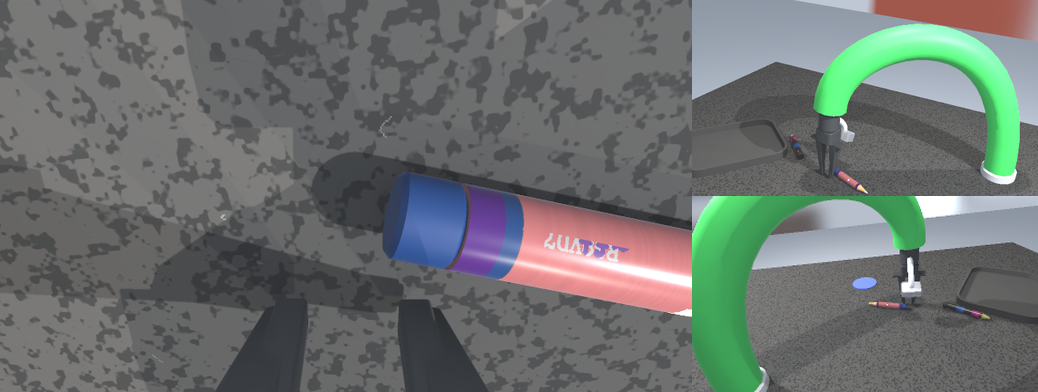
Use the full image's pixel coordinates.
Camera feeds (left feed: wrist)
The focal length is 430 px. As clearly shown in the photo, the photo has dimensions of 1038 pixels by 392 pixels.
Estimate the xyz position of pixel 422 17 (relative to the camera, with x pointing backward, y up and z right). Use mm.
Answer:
(-73, 30, 13)

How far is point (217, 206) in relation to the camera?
0.088m

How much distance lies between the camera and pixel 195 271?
0.095 m

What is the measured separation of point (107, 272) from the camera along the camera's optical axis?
3.76 inches

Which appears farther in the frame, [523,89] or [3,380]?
[3,380]

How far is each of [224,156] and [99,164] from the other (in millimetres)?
25

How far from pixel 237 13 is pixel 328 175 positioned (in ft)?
0.107

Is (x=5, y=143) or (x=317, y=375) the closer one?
(x=5, y=143)

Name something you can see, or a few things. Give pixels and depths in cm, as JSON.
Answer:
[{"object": "marker", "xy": [554, 246], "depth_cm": 7.2}]

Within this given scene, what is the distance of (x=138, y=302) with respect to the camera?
0.324 feet

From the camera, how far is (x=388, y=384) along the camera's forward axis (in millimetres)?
107

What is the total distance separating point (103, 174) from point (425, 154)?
0.206 ft

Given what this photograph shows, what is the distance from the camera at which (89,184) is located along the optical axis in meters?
0.087

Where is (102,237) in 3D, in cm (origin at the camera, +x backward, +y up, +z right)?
(-9.2, -0.9, -5.1)

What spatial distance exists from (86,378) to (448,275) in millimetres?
92

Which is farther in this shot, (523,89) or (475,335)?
(475,335)

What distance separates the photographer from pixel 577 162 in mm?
82

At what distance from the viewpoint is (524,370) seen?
0.104 meters
